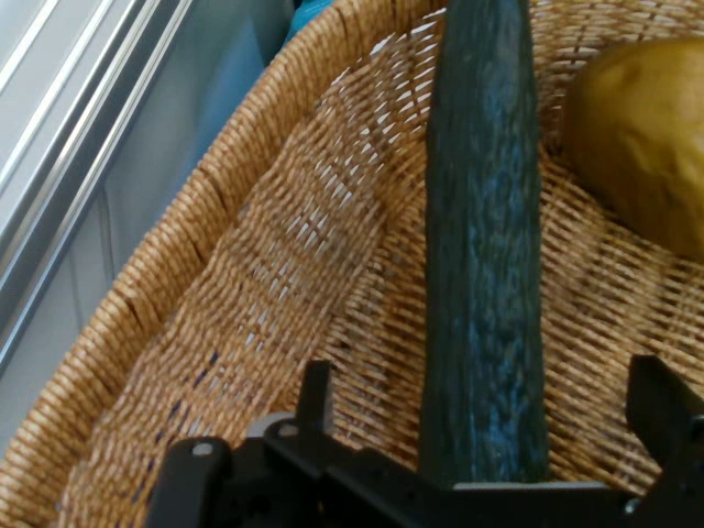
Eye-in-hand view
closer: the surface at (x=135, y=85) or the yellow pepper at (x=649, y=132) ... yellow pepper at (x=649, y=132)
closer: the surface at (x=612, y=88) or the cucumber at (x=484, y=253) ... cucumber at (x=484, y=253)
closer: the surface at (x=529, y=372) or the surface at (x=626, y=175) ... surface at (x=529, y=372)
